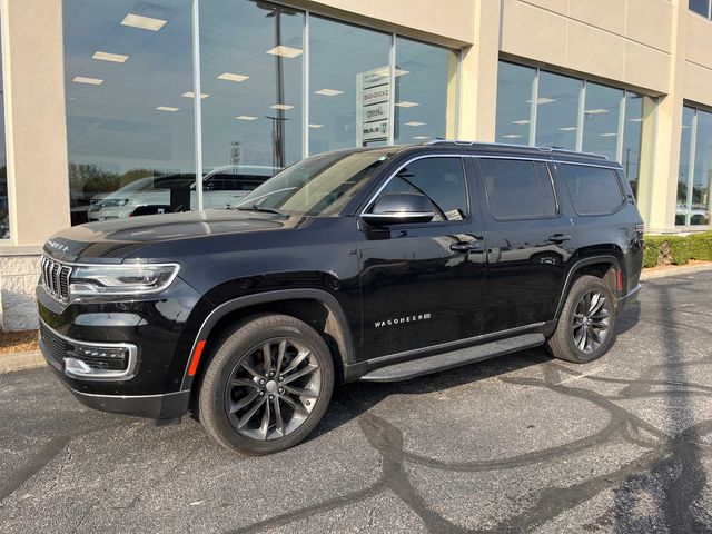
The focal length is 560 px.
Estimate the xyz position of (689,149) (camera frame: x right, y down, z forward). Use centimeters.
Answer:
(1023, -360, 1717)

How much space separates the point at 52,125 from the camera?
651cm

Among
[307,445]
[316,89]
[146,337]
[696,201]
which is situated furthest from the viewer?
[696,201]

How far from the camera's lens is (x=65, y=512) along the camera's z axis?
282 centimetres

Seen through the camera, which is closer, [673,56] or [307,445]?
[307,445]

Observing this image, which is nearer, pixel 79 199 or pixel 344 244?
pixel 344 244

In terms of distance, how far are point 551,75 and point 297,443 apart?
1189 centimetres

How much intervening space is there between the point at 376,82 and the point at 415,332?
25.1 feet

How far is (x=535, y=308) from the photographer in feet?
15.7

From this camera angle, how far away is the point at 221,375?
3201mm

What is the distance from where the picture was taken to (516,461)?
336 cm

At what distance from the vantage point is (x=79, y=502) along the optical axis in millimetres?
2912

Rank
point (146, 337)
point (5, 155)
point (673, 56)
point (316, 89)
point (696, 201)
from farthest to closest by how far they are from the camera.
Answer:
point (696, 201) > point (673, 56) > point (316, 89) > point (5, 155) > point (146, 337)

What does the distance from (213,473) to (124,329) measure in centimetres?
97

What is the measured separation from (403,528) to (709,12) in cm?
1942

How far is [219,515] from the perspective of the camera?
279 centimetres

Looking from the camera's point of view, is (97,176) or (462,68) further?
(462,68)

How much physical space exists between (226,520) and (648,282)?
1037 centimetres

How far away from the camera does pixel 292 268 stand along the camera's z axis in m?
3.36

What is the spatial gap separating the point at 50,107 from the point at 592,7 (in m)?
11.6

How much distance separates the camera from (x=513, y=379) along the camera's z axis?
4.89m

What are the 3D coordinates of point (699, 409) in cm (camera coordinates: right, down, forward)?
(257, 107, 418)

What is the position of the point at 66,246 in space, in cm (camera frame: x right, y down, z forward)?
(-175, -12, 338)
